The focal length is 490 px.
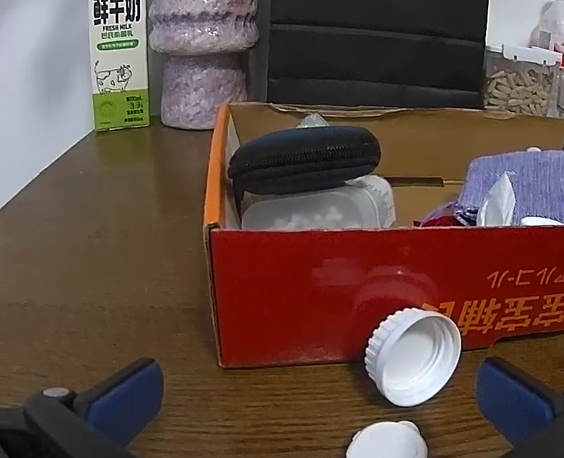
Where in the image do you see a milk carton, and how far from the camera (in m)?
(117, 39), 0.541 m

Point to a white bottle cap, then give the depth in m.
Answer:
(415, 356), 0.195 m

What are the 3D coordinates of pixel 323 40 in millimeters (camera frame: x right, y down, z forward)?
(44, -213, 527)

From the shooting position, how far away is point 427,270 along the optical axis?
19.4 centimetres

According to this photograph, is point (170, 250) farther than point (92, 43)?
No

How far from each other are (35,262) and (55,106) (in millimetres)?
465

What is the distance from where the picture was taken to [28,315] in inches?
9.75

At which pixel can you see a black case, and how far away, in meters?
(305, 158), 0.221 meters

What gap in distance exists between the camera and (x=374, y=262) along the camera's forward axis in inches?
7.46

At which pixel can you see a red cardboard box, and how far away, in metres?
(456, 275), 0.196 metres

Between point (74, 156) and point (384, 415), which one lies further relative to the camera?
point (74, 156)

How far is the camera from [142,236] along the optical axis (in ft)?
1.089

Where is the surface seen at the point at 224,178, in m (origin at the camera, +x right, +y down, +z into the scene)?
(-0.029, -0.025, 0.242)

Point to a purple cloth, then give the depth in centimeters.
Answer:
[529, 185], 30.2 centimeters

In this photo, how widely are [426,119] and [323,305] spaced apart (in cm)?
25.5

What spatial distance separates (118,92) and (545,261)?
0.523 metres

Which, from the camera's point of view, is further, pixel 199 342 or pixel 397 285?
pixel 199 342

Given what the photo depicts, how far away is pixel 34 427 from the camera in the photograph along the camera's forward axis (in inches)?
3.21

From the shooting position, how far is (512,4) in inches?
23.36

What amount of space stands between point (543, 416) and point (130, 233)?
29.7 centimetres

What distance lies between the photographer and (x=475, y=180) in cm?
33.8

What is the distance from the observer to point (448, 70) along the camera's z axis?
0.533 metres
